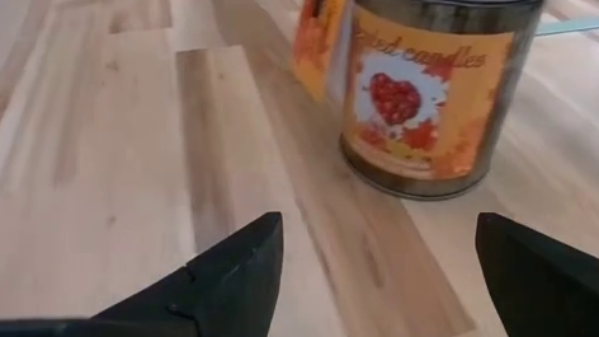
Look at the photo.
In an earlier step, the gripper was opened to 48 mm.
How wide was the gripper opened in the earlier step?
48 mm
Farther one, the tin @ (435, 68) or the point at (112, 112)?
The point at (112, 112).
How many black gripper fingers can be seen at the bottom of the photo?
Two fingers
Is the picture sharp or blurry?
The picture is somewhat soft and blurry.
How far apart are the point at (112, 112) and the tin @ (435, 68) in real space, point to point? (in cm)
17.5 centimetres
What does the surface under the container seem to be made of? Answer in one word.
Wood
What's the camera's distance to the point at (578, 225)? (in cm)
It's roughly 16.3 centimetres from the lens.
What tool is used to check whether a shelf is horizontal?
A spirit level
